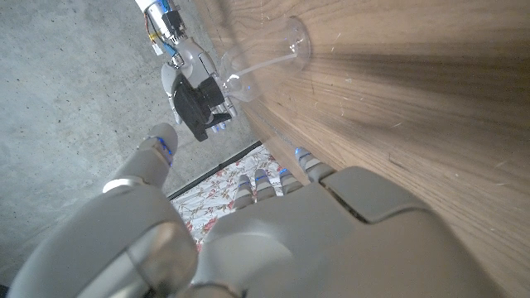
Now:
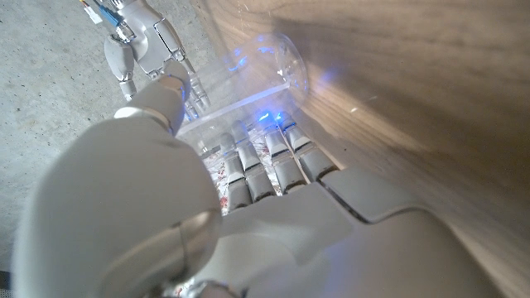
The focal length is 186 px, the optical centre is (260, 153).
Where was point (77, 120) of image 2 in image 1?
[105, 131]
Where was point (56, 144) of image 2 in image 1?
[84, 153]
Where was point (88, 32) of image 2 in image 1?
[127, 59]
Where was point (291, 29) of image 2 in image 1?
[298, 18]
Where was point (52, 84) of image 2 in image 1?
[91, 100]
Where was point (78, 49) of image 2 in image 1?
[117, 71]
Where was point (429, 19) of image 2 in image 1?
out of view
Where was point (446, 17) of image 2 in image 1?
out of view
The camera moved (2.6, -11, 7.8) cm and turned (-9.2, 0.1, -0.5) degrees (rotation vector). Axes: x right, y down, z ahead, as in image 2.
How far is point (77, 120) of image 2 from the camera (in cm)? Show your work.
Match in image 1: (105, 131)
Lens distortion: small
Corrected for the turn = (105, 131) rotated by (9.2, -0.1, 0.5) degrees = (100, 98)
Shift in x = 100 - 77 = 23 px
Pixels from centre = 100 - 260 = -160 px
Depth = (focal length * move right - pixels from centre * move ahead) / shift = (186 * 2.6 - (-160) * 7.8) / 23 = (483.6 - (-1248)) / 23 = 1731.6 / 23 = 75.3 cm
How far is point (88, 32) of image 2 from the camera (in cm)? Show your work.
Match in image 1: (127, 59)
Lens distortion: small, but non-square pixels can throw off triangulation
Depth ≈ 62.5 cm
